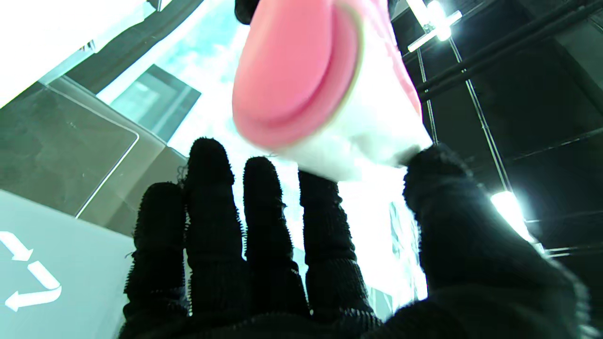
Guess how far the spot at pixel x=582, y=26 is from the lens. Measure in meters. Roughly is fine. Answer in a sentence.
It's 2.3 meters away.
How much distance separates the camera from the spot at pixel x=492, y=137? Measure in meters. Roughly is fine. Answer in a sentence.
The depth is 2.3 meters.
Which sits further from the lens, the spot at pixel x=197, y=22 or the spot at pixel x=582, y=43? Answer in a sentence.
It would be the spot at pixel x=582, y=43.
